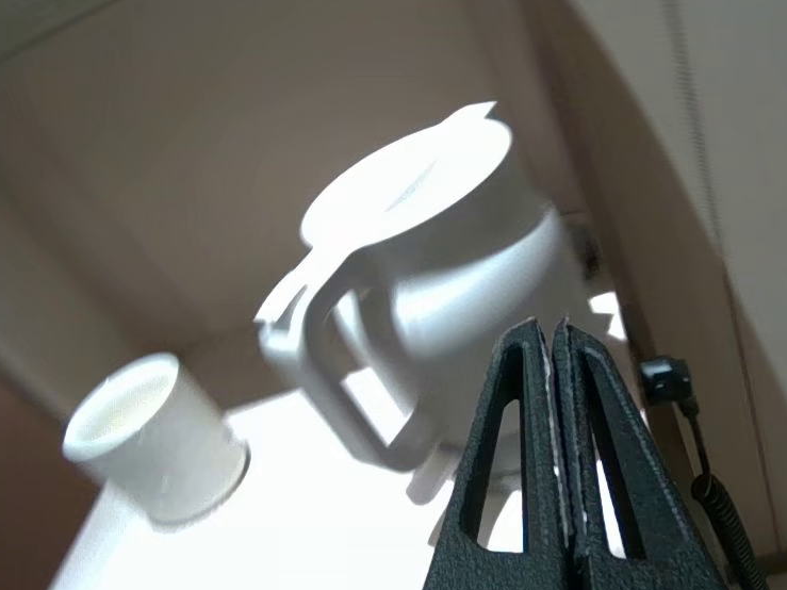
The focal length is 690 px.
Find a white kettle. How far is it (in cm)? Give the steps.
Position in the image: (438, 262)
Opposite edges: (306, 393), (536, 191)
Size in the image = sqrt((536 - 306)^2 + (393 - 191)^2) = 306 px
Actual size ≈ 16.3 cm
Depth = focal length * actual size / size in the image = 690 * 16.3 / 306 = 36.8 cm
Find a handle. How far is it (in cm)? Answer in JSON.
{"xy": [329, 273], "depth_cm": 33.3}
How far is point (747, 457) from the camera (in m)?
0.97
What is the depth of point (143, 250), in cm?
67.8
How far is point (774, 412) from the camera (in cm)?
90.6
